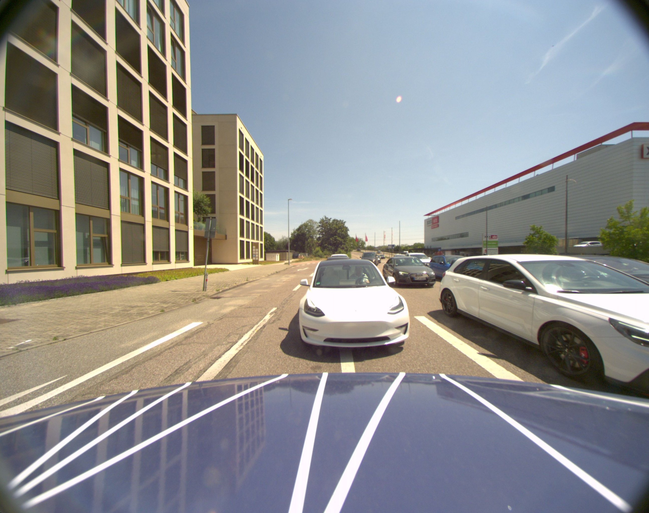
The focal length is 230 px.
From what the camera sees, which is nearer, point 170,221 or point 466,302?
point 466,302

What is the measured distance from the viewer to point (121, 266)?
50.0ft

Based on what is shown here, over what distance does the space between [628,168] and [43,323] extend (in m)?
90.3

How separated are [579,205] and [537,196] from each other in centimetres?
1377

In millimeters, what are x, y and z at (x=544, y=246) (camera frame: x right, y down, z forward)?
(35036, -1998, 36463)

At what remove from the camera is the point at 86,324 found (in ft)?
20.2

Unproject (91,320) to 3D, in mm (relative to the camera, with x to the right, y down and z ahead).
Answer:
(-6692, 1751, 6498)

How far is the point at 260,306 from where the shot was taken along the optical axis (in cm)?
795

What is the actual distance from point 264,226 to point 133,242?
109 ft

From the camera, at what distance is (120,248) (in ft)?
50.0

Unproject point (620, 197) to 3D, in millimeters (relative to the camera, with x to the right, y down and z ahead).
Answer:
(67736, -14175, 52410)

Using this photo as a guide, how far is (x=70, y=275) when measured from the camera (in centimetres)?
1231

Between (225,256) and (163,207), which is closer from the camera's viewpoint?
(163,207)

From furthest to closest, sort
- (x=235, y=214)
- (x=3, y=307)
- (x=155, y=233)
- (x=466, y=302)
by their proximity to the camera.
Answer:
(x=235, y=214) > (x=155, y=233) > (x=3, y=307) > (x=466, y=302)

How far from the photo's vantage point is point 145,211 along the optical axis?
17303 millimetres

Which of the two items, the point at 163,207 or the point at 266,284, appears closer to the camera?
the point at 266,284

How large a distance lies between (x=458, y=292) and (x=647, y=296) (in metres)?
2.35

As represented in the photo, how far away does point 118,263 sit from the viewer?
593 inches

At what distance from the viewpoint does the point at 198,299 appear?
31.5ft

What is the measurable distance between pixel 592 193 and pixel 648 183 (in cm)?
854

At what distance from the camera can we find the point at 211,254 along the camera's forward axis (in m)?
35.3

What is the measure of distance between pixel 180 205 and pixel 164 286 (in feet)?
44.5

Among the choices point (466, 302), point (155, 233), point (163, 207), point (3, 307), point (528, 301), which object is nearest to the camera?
point (528, 301)
